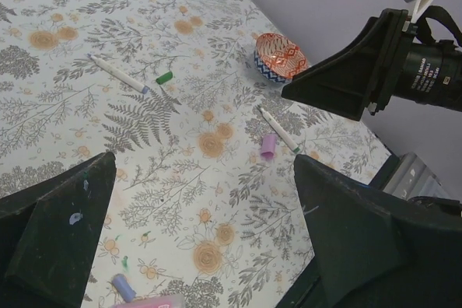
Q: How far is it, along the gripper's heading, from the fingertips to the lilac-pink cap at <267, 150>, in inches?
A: 8.5 inches along the approach axis.
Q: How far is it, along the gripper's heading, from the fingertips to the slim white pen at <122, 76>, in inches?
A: 11.4 inches along the approach axis.
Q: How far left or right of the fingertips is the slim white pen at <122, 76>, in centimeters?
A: Just about 13.7 centimeters left.
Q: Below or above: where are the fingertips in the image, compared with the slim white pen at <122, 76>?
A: In the image, the fingertips are below the slim white pen at <122, 76>.
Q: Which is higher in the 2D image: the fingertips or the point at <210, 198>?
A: The fingertips are higher in the 2D image.
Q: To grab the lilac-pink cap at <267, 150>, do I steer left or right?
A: That's right.
